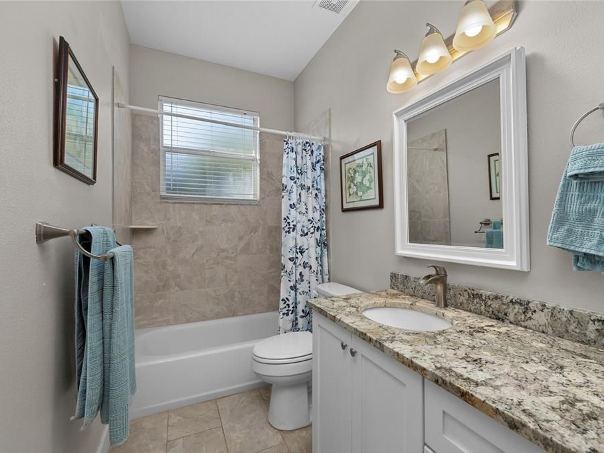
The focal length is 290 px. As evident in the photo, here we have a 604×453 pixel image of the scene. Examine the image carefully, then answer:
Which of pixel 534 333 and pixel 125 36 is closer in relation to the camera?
pixel 534 333

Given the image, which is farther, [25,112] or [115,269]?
[115,269]

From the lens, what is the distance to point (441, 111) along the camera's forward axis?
1.32 meters

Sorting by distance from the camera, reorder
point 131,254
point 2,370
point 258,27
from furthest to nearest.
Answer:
1. point 258,27
2. point 131,254
3. point 2,370

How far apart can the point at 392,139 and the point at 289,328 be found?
156 centimetres

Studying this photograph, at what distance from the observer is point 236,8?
6.70 ft

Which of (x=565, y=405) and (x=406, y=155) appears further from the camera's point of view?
(x=406, y=155)

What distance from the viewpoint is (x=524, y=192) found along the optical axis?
3.22ft

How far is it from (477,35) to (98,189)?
1854mm

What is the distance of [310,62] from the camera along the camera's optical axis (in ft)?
8.74

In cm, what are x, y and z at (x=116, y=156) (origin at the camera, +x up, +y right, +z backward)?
(44, -117, -187)

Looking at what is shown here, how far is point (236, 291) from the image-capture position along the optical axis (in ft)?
8.99

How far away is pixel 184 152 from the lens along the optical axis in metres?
2.62

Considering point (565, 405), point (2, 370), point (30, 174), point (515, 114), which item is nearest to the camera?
point (565, 405)

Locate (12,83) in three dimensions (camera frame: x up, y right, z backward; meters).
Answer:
(0.35, -0.69, -0.73)

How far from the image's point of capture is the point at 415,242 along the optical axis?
1475 mm

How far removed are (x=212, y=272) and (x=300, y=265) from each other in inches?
35.2

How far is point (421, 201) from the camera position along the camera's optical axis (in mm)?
1460

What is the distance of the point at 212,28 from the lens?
7.43 ft

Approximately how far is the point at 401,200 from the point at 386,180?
210 mm

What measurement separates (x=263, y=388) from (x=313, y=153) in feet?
6.16

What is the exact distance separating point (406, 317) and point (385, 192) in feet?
2.48

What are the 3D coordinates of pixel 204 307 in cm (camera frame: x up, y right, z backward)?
(-73, -87, -263)
